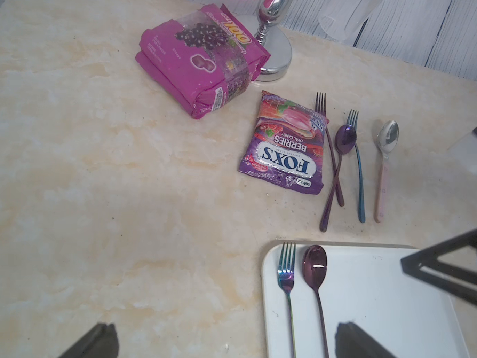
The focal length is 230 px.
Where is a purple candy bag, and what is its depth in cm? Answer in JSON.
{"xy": [202, 56], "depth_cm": 32.8}
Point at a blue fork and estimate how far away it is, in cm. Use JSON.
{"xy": [288, 253], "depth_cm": 30.7}
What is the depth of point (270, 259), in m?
0.309
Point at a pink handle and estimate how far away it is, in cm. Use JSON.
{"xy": [381, 202], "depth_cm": 39.6}
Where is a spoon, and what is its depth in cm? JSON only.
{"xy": [316, 255], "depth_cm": 30.8}
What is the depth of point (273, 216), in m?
0.336
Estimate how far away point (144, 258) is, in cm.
27.5
